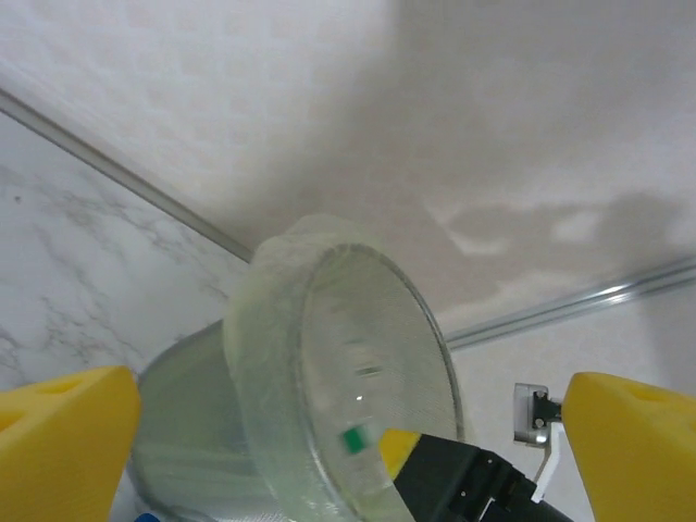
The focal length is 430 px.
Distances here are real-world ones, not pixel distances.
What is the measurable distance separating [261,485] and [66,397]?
11.37 inches

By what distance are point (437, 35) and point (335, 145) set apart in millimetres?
177

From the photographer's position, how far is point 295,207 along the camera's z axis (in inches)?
25.25

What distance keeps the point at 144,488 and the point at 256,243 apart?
0.39 meters

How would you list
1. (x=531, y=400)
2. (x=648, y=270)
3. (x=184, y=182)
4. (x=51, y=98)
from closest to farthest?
(x=531, y=400)
(x=51, y=98)
(x=184, y=182)
(x=648, y=270)

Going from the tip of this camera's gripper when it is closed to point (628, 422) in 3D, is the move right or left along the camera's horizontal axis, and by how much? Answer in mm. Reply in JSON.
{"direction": "right", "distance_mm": 49}

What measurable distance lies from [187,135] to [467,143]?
0.35 meters

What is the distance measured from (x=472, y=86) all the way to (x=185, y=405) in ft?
1.45

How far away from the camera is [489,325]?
92.2 centimetres

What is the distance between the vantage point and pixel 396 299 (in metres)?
0.49

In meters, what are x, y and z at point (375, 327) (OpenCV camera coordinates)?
(0.035, 0.083, 0.515)

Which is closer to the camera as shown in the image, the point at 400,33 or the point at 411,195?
the point at 400,33

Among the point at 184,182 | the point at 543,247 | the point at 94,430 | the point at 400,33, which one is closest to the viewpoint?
the point at 94,430

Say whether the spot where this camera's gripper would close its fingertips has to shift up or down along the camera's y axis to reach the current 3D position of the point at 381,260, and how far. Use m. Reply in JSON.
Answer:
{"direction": "up", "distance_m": 0.028}

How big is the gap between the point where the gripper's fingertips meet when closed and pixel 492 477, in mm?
210

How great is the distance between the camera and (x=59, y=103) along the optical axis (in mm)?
504

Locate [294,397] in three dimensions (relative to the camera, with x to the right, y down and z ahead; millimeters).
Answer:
(-35, 92, 282)

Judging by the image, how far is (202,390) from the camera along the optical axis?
371mm

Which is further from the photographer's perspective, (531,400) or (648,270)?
(648,270)

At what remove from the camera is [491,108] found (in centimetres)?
49.4

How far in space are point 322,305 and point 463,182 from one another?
0.27m

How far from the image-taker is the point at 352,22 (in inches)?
16.62

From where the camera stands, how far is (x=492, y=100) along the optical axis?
0.49m

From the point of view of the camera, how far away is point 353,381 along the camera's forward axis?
1.626 ft

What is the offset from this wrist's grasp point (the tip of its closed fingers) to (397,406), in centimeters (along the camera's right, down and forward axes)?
(5.9, 14.3, 40.4)

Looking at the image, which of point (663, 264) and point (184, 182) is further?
point (663, 264)

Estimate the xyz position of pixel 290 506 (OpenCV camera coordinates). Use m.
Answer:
(-0.038, 0.170, 0.291)
